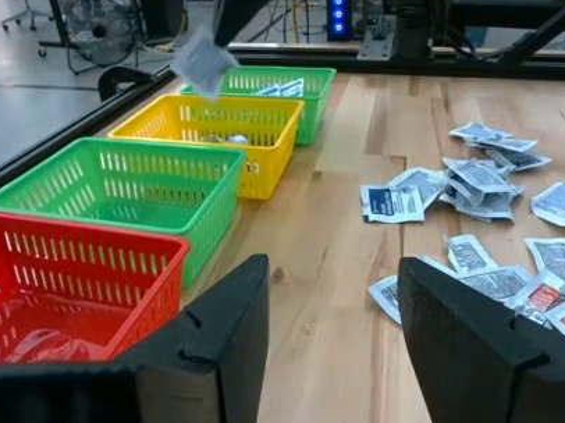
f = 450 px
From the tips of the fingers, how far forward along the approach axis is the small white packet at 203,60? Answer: 12.4 in
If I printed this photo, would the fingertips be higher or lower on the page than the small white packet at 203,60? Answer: lower
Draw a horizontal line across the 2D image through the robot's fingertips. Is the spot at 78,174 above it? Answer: yes
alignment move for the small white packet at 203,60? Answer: 3.7 in to the left, 1.3 in up
